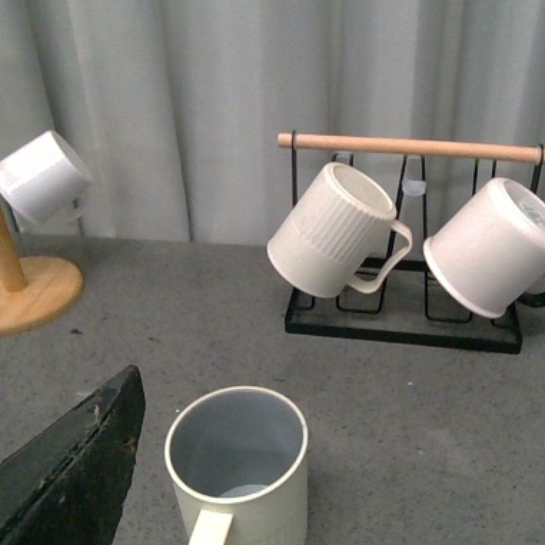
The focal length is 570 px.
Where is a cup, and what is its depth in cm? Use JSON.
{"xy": [235, 449], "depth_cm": 38.3}
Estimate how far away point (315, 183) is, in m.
0.491
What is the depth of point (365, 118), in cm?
63.0
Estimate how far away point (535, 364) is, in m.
0.516
